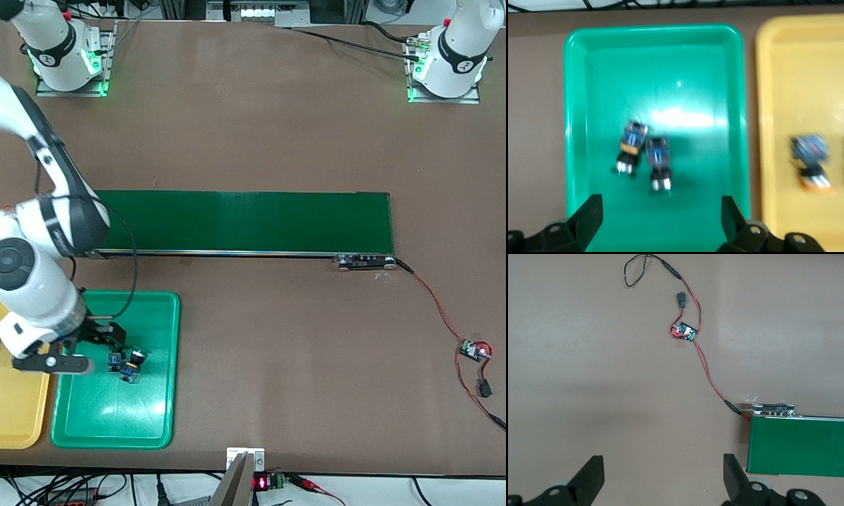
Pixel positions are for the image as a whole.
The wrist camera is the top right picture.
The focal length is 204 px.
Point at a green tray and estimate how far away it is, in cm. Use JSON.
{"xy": [602, 79], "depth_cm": 30.5}
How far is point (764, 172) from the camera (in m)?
0.28
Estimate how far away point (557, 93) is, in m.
0.30
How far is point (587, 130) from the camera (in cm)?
30.2
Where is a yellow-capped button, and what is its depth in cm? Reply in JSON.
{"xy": [809, 167], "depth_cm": 28.0}
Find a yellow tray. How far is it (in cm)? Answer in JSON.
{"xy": [801, 79], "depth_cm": 30.3}
